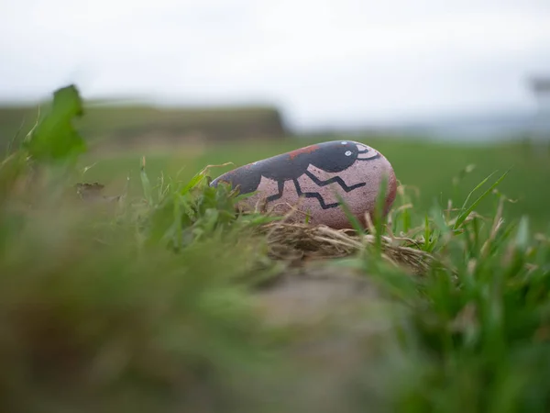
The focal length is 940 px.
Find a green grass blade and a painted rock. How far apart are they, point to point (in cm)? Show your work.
Green grass blade: pixel (478, 199), depth ≈ 42.3 cm
Painted rock: pixel (317, 183), depth ≈ 46.0 cm
Gap in the image plane ≈ 7.2 cm
Depth gap = 46.0 - 42.3 = 3.7 cm
Total distance = √(gap in the image plane² + depth gap²) = √(7.2² + 3.7²) = 8.1 cm
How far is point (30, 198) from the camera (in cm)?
35.6
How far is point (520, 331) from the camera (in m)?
0.34
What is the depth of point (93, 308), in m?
0.31
